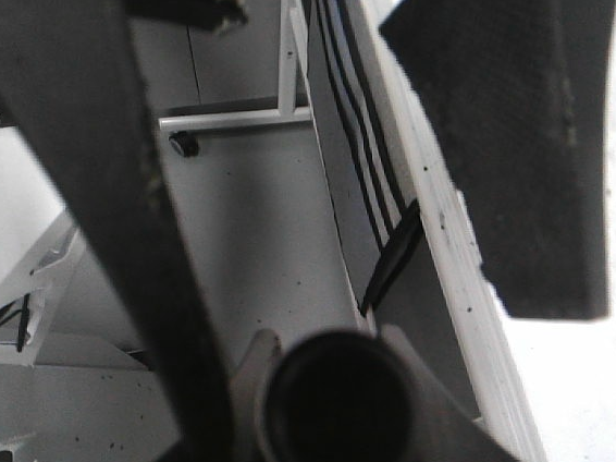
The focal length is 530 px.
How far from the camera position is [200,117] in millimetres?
1269

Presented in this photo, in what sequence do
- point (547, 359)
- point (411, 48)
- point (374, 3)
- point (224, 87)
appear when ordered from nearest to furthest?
point (411, 48), point (547, 359), point (374, 3), point (224, 87)

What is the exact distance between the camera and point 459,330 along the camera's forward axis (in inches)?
9.77

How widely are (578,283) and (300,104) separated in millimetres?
1172

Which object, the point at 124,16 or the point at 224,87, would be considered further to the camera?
the point at 224,87

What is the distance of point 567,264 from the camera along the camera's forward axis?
0.264 feet

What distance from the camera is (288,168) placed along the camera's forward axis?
48.82 inches

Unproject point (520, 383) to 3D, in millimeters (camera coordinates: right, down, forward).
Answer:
(91, 65, 229)

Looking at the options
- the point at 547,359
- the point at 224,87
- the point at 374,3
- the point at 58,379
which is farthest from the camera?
the point at 224,87

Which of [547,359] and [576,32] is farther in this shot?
[547,359]

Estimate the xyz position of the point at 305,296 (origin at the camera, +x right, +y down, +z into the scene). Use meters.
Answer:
(-0.006, 0.139, 1.129)

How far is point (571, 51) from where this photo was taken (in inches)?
2.85

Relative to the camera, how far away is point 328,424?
0.272ft

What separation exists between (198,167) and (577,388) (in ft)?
3.831

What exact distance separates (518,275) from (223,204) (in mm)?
1183

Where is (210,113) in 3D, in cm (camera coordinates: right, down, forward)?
(-23.2, -27.9, 127.2)

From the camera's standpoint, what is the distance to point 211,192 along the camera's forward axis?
4.158 ft

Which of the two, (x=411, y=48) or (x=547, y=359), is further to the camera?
(x=547, y=359)

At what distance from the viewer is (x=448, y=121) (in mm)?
99

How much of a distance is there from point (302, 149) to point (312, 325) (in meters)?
0.412

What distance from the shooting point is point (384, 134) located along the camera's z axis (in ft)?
1.332

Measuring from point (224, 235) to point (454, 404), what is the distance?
1.154m

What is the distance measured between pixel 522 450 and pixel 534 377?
0.030m
